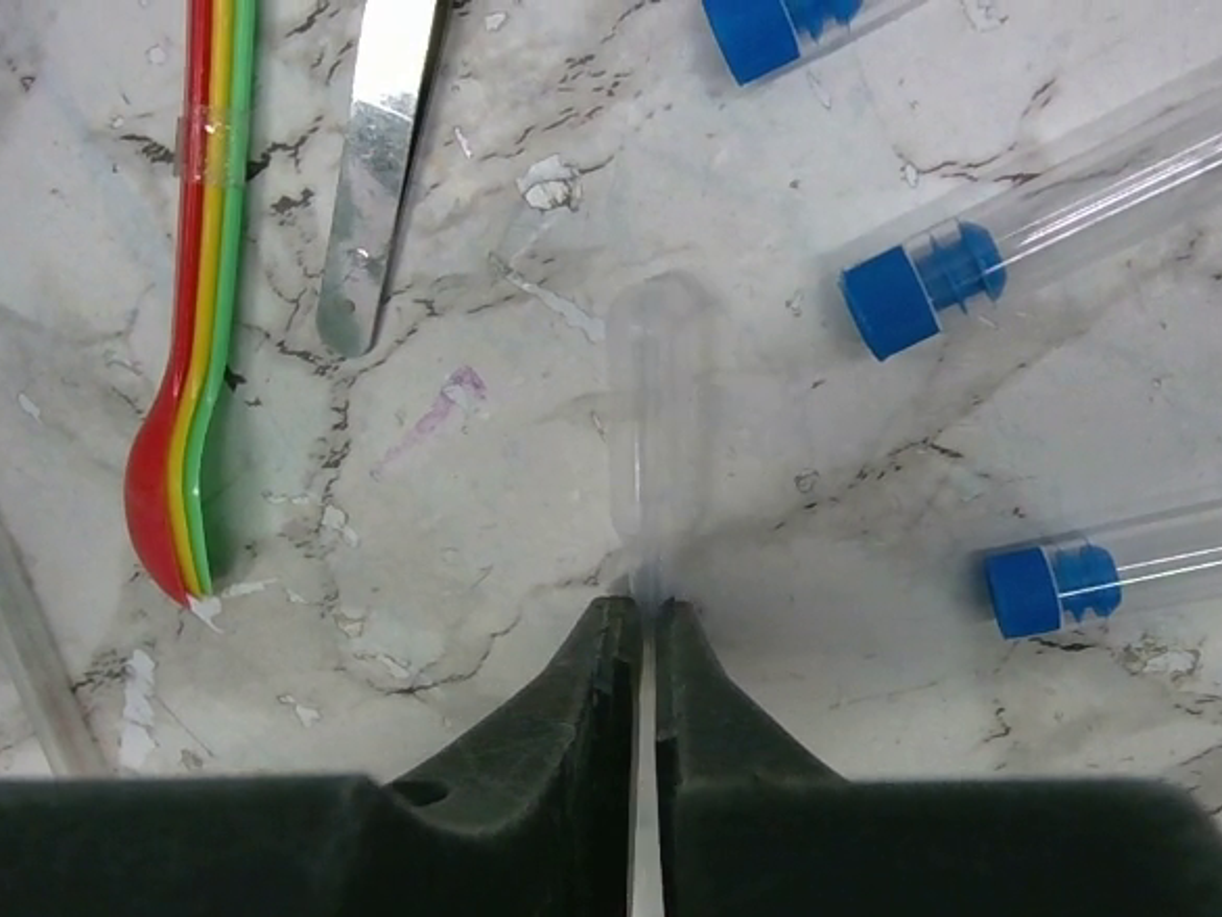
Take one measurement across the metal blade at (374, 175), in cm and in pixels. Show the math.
Physical span ≈ 1.0 cm
Opposite edges: (340, 169), (412, 182)
Span in the image = √((412 − 340)² + (182 − 169)²) = 73 px
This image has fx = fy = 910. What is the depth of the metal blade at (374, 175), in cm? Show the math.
Distance from the camera = focal length × physical span / span in the image = 910 × 1.0 / 73 = 12.5 cm
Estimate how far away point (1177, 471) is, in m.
0.13
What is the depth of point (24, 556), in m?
0.17
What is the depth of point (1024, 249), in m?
0.12
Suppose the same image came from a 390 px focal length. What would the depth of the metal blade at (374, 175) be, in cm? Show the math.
Distance from the camera = focal length × physical span / span in the image = 390 × 1.0 / 73 = 5.3 cm
